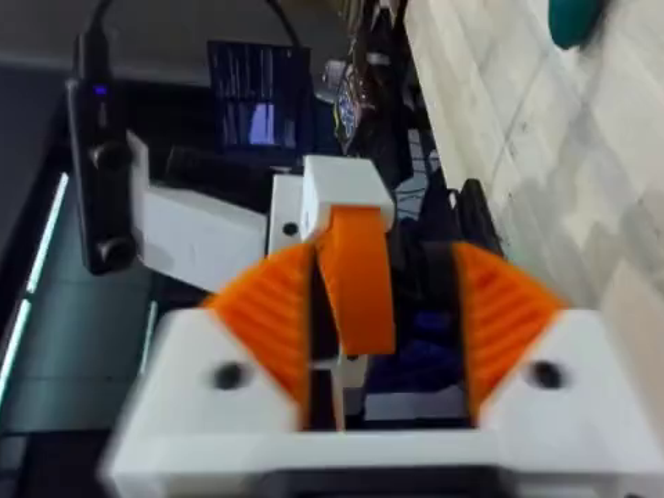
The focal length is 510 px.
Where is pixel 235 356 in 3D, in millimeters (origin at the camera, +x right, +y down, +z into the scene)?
(-22, 25, 122)

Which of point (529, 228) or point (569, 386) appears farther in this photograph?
point (529, 228)

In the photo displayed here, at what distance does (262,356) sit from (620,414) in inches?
3.20

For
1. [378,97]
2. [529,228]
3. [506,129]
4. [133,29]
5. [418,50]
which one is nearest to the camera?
[529,228]

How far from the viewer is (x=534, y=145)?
0.381 meters

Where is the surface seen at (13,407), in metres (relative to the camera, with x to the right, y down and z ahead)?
(-2.036, 1.017, 3.447)

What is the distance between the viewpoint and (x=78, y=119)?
0.314 meters

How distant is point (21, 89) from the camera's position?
2666mm

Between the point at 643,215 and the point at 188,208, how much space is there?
0.263 meters

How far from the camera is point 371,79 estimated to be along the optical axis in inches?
31.97

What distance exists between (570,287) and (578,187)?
0.067m

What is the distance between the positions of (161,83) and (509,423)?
10.318ft

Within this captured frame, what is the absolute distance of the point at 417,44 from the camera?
2.391 feet

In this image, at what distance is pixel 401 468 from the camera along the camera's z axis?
0.094 meters

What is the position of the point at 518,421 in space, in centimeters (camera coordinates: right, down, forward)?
(3.8, 3.5, 10.1)

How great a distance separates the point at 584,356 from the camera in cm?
11.5

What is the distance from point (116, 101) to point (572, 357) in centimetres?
29.8

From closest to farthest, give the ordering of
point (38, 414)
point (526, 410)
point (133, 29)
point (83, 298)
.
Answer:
point (526, 410) < point (133, 29) < point (38, 414) < point (83, 298)

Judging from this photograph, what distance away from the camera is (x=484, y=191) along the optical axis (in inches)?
18.63

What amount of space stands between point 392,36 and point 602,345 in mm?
821

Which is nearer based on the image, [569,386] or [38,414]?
[569,386]

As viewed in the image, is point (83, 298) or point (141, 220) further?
point (83, 298)

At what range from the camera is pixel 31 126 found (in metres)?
2.579
